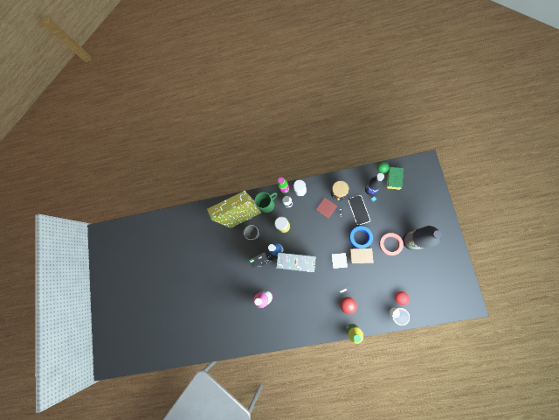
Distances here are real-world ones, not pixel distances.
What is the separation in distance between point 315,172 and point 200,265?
1354 millimetres

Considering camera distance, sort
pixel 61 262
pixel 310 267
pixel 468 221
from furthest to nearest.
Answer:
pixel 468 221 > pixel 61 262 > pixel 310 267

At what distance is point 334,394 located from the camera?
2130 mm

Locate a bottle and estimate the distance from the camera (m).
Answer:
(262,298), 1.282 m

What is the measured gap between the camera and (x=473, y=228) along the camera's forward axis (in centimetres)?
222.6

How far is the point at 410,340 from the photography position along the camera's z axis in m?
2.133

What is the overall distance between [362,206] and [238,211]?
2.074 feet

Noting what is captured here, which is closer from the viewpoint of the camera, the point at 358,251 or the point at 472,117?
the point at 358,251

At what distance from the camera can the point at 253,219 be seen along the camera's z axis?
1.529 meters

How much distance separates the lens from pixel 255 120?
2640 mm

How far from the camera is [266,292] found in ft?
4.513

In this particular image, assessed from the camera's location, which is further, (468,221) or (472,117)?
(472,117)

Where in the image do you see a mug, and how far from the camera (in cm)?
(265,201), 153.5 cm

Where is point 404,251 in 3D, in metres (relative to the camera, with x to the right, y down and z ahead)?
(0.616, 0.204, 1.401)

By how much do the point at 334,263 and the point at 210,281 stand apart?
0.645 m

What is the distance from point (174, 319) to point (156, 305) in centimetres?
12.3

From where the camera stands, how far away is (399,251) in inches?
54.39

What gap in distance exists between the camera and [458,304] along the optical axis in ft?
4.353

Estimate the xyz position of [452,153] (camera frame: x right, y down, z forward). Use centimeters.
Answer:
(142.7, -46.6, 235.7)

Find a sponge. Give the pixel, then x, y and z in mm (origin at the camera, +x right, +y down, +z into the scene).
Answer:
(395, 178), at (584, -161, 1438)
